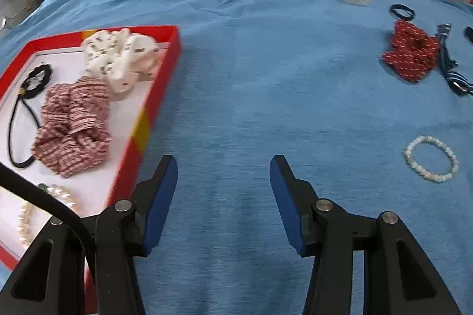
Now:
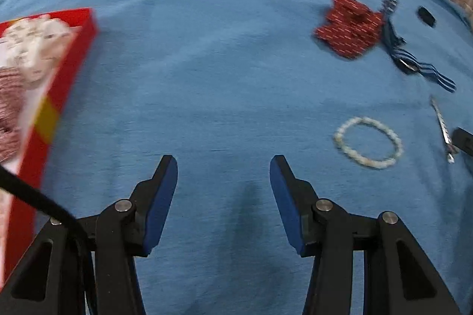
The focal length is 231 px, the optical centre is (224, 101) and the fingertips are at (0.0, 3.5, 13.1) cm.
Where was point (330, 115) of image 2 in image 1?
[400, 134]
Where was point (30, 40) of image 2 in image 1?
[115, 52]
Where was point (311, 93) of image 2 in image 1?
[384, 114]
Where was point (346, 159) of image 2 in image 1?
[414, 174]
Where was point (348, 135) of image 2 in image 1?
[415, 152]
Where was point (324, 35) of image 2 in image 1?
[391, 60]
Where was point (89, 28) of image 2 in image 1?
[176, 45]
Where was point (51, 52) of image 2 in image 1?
[139, 66]
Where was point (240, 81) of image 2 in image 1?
[325, 103]
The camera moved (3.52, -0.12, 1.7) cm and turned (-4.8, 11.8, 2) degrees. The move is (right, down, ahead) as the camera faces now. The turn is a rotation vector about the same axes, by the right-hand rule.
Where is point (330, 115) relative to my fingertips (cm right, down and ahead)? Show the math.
In image 1: (400, 134)
Lens distortion: too large to triangulate
Depth by eye ≈ 17.1 cm
Right of the camera ≈ 8.4 cm
Down from the camera ≈ 1.1 cm
Offset = (right, down, depth) - fingertips = (8.4, 1.1, 17.1) - (0.0, 3.5, 13.1) = (8.4, -2.4, 4.0) cm
Between the fingers? no
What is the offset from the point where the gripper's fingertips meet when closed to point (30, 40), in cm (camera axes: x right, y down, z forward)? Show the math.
In image 1: (115, 52)
Lens distortion: too large to triangulate
Depth by eye ≈ 14.5 cm
Right of the camera ≈ -17.2 cm
Down from the camera ≈ -5.4 cm
Offset = (right, down, depth) - fingertips = (-17.2, -5.4, 14.5) - (0.0, 3.5, 13.1) = (-17.2, -8.9, 1.4) cm
Between the fingers? no
